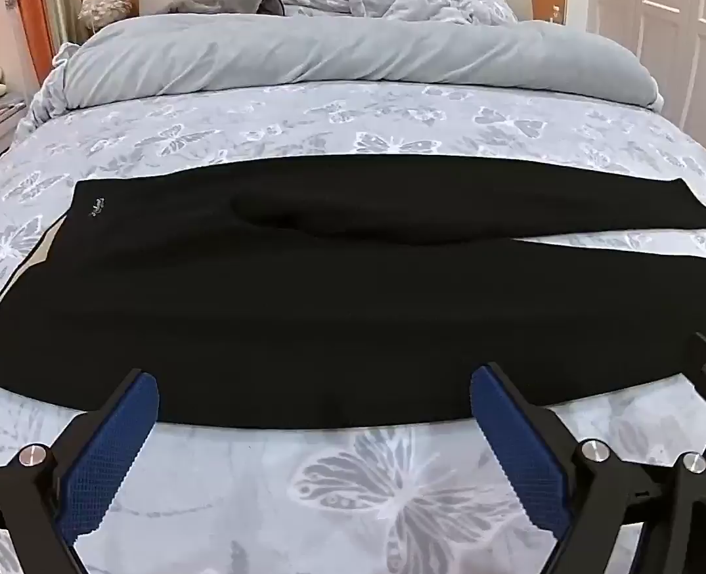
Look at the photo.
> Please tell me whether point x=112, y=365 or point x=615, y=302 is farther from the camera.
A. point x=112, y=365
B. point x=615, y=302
B.
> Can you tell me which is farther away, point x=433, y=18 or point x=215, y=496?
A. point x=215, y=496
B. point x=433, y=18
B.
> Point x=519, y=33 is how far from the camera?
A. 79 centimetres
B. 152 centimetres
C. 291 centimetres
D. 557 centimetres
A.
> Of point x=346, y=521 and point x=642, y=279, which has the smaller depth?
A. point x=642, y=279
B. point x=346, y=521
B.
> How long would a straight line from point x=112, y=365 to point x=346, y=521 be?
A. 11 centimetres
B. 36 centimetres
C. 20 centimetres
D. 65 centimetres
C.
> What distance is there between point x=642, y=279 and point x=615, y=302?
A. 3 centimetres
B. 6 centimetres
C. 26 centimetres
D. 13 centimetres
B.
